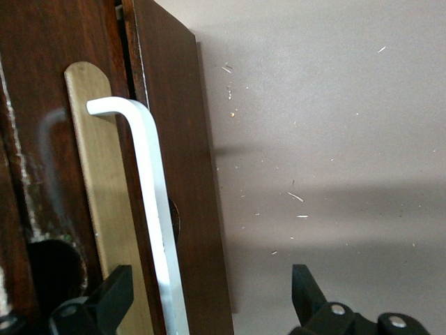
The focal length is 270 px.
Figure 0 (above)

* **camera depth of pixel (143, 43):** 0.181 m
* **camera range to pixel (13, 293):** 0.104 m
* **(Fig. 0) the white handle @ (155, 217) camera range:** 0.132 m
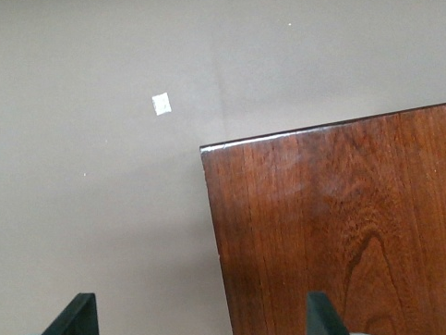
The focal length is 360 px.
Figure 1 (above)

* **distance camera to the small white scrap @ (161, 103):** 0.554 m
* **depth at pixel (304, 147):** 0.358 m
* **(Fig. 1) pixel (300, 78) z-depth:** 0.556 m
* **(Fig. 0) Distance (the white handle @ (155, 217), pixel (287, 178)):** 0.168 m
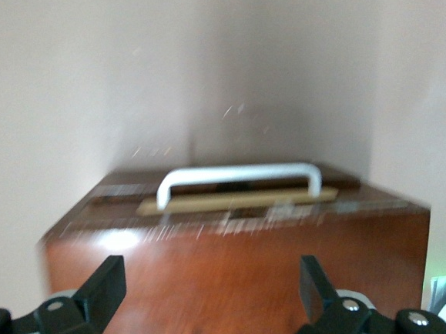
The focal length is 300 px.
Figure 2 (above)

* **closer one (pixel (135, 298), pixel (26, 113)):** pixel (135, 298)
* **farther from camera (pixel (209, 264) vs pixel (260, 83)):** pixel (260, 83)
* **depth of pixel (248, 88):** 0.440 m
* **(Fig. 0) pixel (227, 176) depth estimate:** 0.288 m
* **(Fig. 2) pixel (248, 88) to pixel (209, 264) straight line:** 0.275 m
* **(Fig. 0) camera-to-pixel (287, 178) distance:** 0.269 m
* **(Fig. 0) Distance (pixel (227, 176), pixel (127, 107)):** 0.168 m
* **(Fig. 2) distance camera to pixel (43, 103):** 0.404 m
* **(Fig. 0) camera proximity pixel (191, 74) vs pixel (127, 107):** pixel (127, 107)
